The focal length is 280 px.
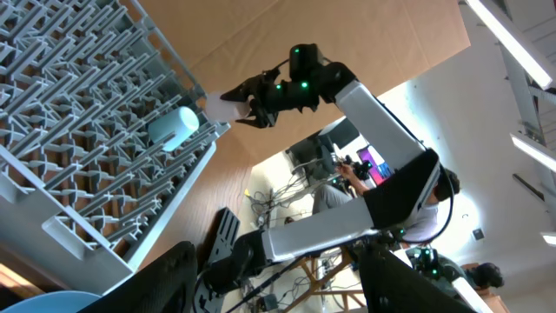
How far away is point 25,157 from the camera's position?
14.81 inches

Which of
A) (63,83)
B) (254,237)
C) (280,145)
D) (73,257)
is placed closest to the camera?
(73,257)

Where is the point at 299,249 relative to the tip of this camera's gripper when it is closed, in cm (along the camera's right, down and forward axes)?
(3.3, 12.4, 38.5)

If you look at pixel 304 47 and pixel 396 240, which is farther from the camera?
pixel 304 47

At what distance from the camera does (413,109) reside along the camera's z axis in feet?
11.36

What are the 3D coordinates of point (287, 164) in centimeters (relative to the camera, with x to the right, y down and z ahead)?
(9.8, 10.4, 360.0)

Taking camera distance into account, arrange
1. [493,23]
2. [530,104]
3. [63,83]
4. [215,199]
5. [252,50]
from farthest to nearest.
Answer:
[530,104] > [493,23] > [252,50] > [215,199] > [63,83]

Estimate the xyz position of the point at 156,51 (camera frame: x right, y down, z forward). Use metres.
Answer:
(-0.295, -0.250, 0.670)

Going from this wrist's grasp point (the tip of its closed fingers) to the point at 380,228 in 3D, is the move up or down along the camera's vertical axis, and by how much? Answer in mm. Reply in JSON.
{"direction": "down", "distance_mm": 74}

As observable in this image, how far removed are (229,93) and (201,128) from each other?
16.3cm

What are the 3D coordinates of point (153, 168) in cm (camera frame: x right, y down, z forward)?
(-25.4, 2.3, 56.3)

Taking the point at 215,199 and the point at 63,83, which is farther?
the point at 215,199

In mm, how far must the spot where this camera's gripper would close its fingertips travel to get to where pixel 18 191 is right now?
352

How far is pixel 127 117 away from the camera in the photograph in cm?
56.9

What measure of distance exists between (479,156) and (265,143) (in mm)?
3612

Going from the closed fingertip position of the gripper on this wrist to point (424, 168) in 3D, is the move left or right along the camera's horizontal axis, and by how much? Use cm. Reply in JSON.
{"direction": "right", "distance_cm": 21.3}

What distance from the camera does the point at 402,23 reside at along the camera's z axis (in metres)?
0.79

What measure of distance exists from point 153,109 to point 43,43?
10.48 inches

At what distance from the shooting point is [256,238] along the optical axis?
519 mm

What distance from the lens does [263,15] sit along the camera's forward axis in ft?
2.63

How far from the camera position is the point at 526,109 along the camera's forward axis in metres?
3.17

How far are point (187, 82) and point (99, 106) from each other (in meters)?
0.33

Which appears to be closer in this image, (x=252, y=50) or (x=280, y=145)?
(x=252, y=50)

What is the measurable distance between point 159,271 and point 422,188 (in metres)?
0.41

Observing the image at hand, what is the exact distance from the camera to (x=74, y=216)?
30.7 centimetres

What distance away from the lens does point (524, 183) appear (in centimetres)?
358.2

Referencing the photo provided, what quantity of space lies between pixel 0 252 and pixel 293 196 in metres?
3.03
